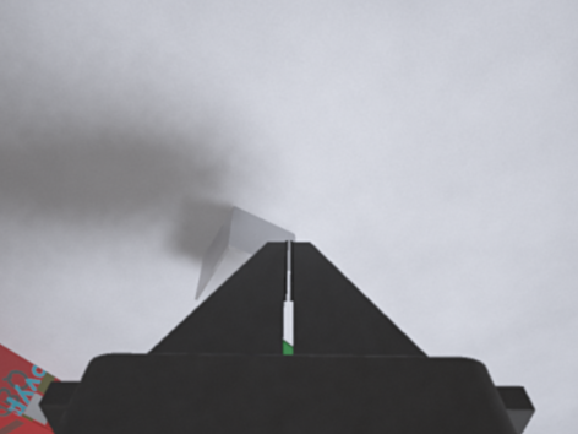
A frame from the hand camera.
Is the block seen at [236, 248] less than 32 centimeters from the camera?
Yes
